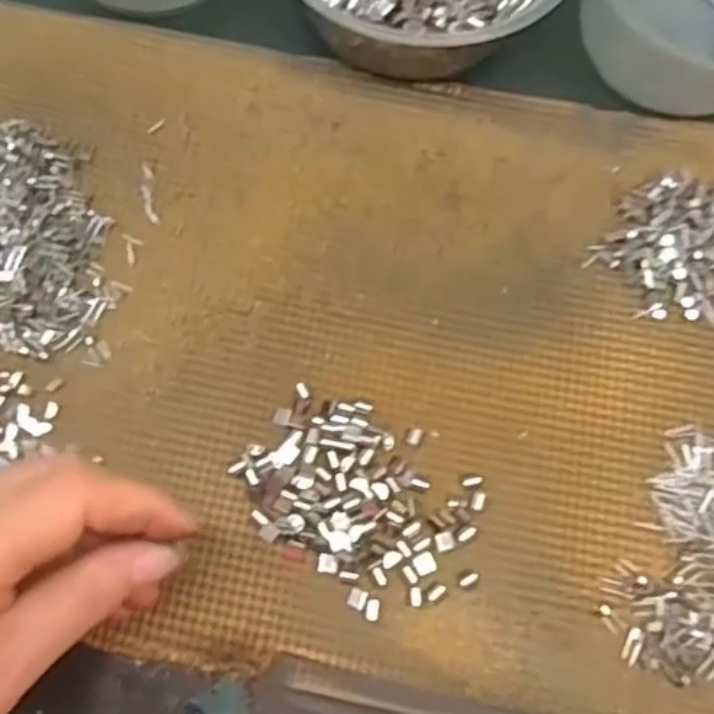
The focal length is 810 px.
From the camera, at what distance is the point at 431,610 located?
0.306 meters

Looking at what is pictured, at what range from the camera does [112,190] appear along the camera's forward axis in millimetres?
343

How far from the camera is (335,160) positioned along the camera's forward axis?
35.5cm

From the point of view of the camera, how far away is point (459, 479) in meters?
0.320

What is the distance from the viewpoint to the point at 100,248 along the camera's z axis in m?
0.336

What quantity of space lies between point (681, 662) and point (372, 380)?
0.147m

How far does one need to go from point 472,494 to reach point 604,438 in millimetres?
58

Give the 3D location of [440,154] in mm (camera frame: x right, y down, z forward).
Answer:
(37, -91, 362)

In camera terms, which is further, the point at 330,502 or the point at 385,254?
the point at 385,254

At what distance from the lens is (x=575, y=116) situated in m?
0.367

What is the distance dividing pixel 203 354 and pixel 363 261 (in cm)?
7.8

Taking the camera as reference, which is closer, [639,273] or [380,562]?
[380,562]

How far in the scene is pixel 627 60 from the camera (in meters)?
0.372

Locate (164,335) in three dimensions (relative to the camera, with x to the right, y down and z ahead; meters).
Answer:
(-0.079, -0.009, 0.328)

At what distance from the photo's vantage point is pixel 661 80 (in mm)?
375

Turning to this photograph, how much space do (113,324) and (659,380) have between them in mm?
222

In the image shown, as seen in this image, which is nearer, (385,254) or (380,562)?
(380,562)

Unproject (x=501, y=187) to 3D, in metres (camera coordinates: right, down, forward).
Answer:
(0.063, -0.075, 0.359)

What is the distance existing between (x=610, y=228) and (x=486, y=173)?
0.188 ft

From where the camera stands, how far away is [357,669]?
29.8 cm

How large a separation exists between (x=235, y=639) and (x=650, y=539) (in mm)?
158
